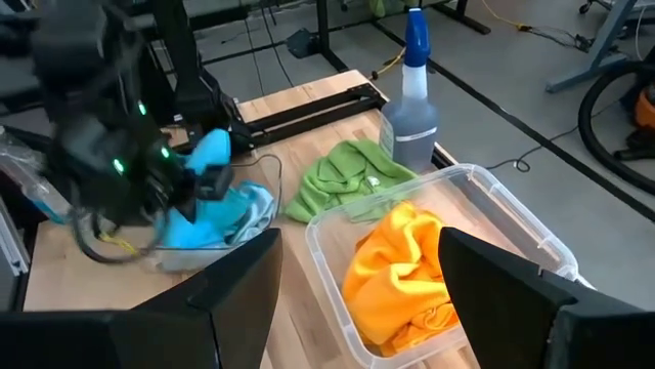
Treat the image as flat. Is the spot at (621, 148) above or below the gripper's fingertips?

Above

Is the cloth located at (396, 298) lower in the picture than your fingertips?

Yes

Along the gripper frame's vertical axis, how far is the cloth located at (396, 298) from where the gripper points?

18.5cm down

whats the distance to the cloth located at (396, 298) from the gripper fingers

Approximately 27.4cm

